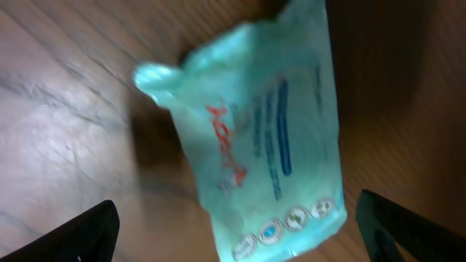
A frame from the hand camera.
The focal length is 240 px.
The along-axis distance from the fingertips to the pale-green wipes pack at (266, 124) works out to 0.9 inches.
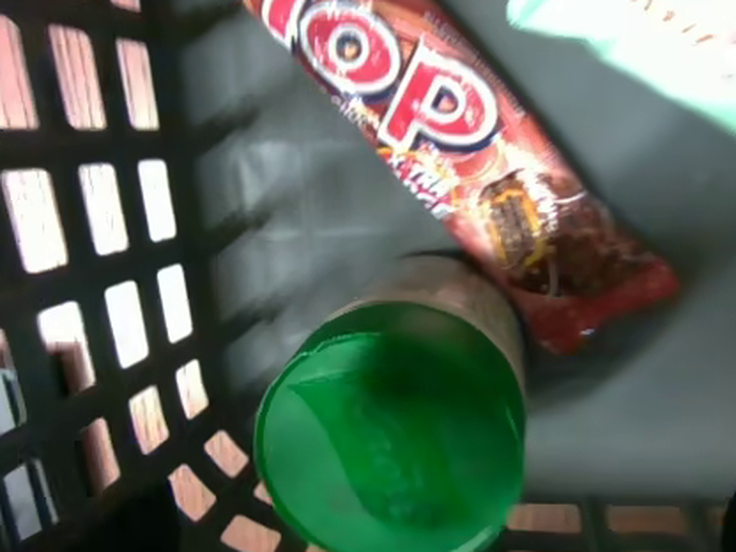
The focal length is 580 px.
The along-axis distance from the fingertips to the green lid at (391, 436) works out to 1.5 inches.
